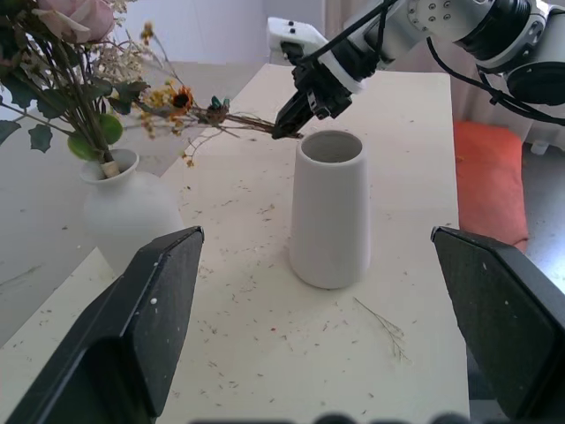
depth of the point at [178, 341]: 7.9 cm
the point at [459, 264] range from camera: 8.8 cm
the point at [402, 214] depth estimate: 40.3 cm
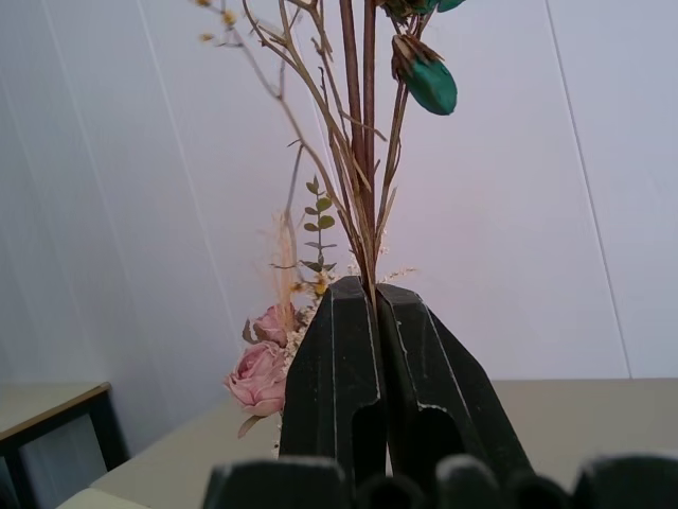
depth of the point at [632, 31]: 47.6 cm
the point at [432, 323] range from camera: 7.4 cm
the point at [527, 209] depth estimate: 57.2 cm
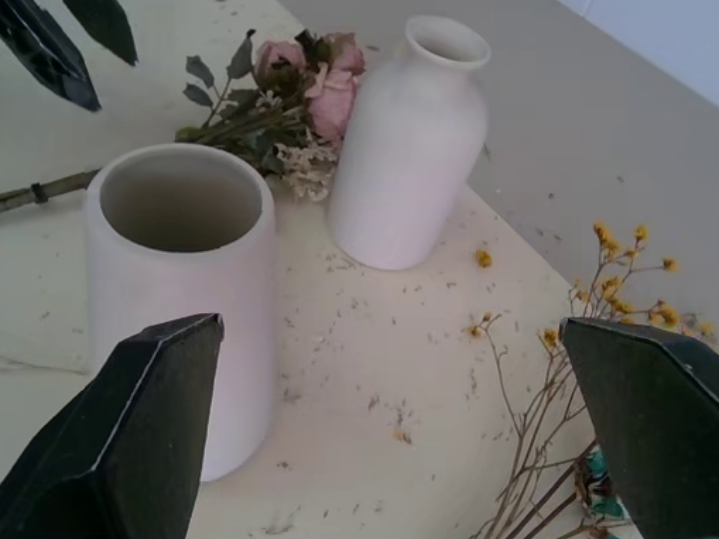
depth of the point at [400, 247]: 36.4 cm
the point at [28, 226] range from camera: 32.8 cm
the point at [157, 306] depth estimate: 18.3 cm
